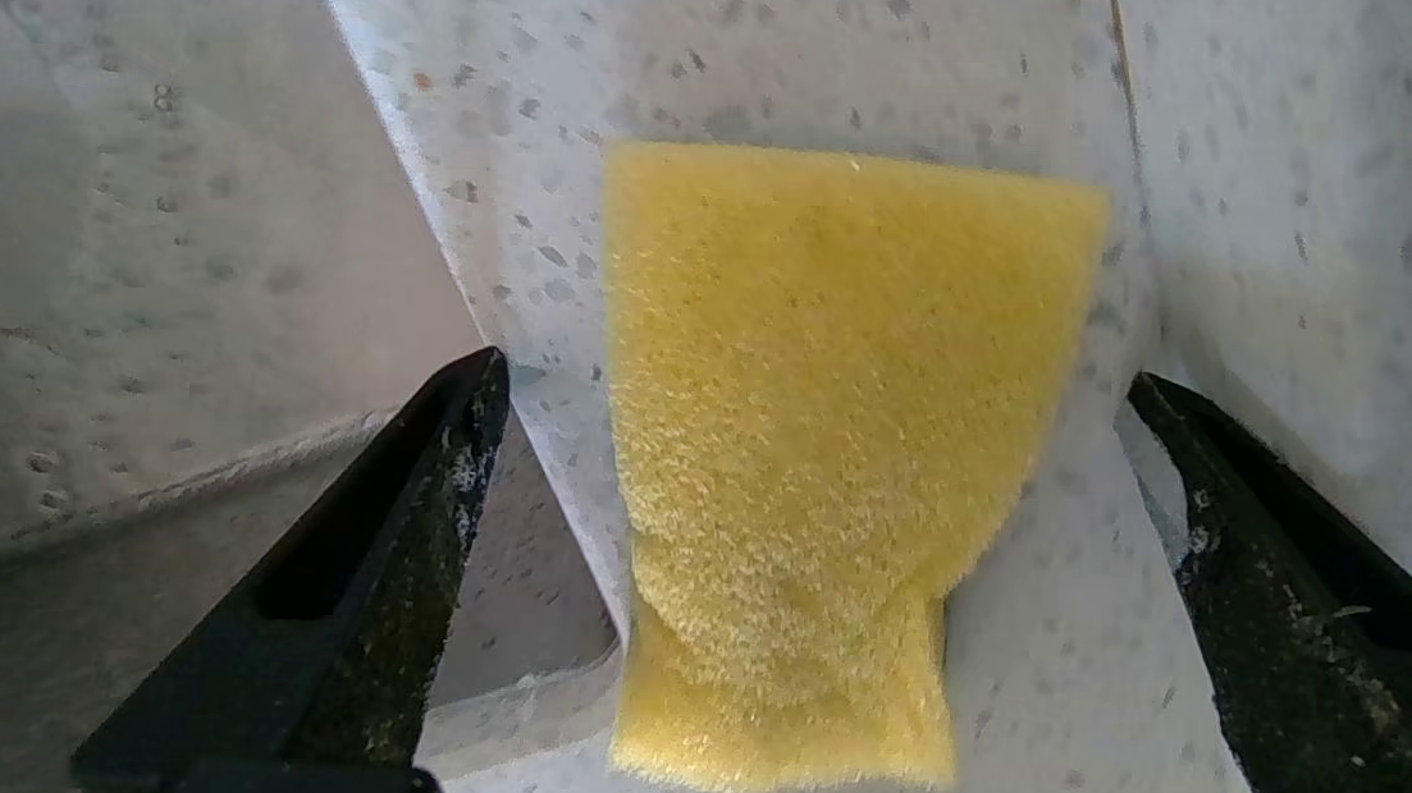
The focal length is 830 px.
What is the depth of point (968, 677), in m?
0.151
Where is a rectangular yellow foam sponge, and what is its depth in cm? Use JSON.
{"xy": [848, 290], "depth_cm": 11.3}
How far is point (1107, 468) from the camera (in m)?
0.138
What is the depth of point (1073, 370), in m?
0.132
